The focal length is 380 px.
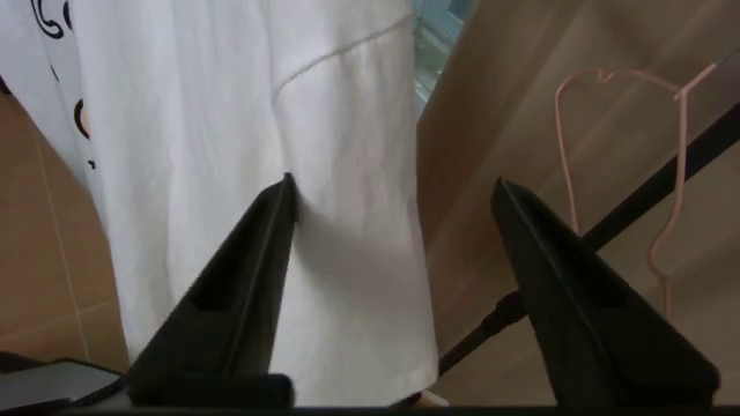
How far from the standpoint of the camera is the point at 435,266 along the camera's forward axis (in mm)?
941

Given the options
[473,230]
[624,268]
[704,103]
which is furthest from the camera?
[473,230]

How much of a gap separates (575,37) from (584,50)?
0.02m

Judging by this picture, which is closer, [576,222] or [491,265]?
[576,222]

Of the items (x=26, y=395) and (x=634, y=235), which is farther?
(x=26, y=395)

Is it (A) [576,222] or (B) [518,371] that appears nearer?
(A) [576,222]

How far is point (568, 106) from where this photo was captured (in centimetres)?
55.9

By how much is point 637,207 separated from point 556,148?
29.4 cm

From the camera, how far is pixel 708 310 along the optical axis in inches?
19.30

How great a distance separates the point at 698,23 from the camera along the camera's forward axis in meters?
0.42

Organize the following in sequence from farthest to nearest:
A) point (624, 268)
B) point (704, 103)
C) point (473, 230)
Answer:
1. point (473, 230)
2. point (624, 268)
3. point (704, 103)

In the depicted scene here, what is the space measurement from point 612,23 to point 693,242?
302 millimetres

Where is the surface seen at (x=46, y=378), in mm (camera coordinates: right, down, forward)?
(-658, 350, 756)

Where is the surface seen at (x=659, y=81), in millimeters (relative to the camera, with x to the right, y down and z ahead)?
(358, -155, 456)

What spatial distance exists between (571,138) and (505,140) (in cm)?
10.1

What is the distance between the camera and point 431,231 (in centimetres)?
96.0

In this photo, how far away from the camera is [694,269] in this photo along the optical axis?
0.49 m

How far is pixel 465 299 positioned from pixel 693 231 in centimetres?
54.9

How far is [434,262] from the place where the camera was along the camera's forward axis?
92.7cm

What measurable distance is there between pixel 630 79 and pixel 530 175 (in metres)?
0.22

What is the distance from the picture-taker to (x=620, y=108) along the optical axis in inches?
20.02

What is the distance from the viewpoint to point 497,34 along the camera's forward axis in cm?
62.5

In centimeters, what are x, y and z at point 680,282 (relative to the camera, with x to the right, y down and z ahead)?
(43.2, 10.4, 51.4)
